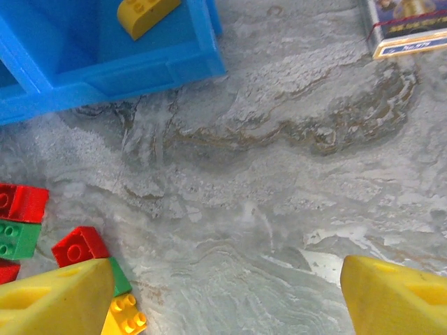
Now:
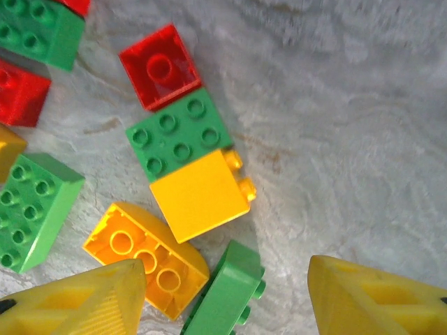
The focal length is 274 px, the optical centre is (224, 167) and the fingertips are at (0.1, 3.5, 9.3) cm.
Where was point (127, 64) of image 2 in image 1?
[56, 253]
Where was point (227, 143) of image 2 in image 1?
[125, 289]
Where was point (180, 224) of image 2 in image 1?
out of view
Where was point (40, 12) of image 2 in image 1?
[10, 231]
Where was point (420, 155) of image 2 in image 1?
[248, 275]
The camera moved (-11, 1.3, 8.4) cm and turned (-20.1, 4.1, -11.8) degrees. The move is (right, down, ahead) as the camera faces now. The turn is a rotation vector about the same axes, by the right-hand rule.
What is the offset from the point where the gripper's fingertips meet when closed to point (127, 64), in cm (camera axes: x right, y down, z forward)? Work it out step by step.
Same point in image 1: (56, 253)
Lens distortion: small
Without the rotation = (56, 253) rotated by (20.1, -4.1, 11.8) degrees = (28, 118)
Parallax in x = 28 - 127 = -99 px
Pixels from centre = 28 - 224 = -196 px
Depth = (focal length × move right - pixels from centre × move ahead) / parallax = (274 × (-11) - (-196) × 8.4) / (-99) = (-3014 - (-1646.4)) / (-99) = -1367.6 / (-99) = 13.8 cm
Right of the camera = (x - centre x) × depth / focal length = (127 - 224) × 13.8 / 274 = -4.9 cm
Down from the camera = (y - centre y) × depth / focal length = (64 - 167) × 13.8 / 274 = -5.2 cm
From the fingertips = (right, down, depth) - fingertips = (-4.9, -5.2, 13.8) - (0.1, 3.5, 9.3) = (-5.0, -8.7, 4.5) cm
Would the fingertips close on that exact spot? no
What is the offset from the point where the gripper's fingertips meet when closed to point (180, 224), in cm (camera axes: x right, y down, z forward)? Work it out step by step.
Same point in image 1: out of view, so can't triangulate
Depth by eye ≈ 12.9 cm
Right of the camera = (x - centre x) × depth / focal length = (180 - 224) × 12.9 / 274 = -2.1 cm
Down from the camera = (y - centre y) × depth / focal length = (224 - 167) × 12.9 / 274 = 2.7 cm
From the fingertips = (right, down, depth) - fingertips = (-2.1, 2.7, 12.9) - (0.1, 3.5, 9.3) = (-2.2, -0.8, 3.6) cm
Would the fingertips close on that exact spot? no
